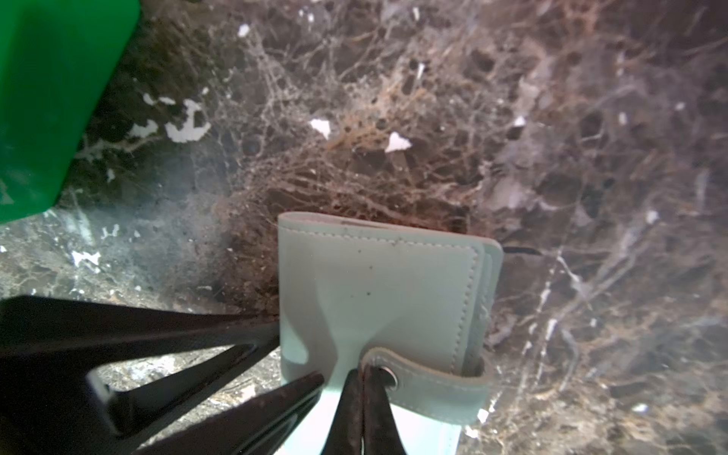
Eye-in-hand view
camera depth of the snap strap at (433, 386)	3.5 inches
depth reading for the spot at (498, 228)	3.6 inches
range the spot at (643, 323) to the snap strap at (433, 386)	3.0 inches
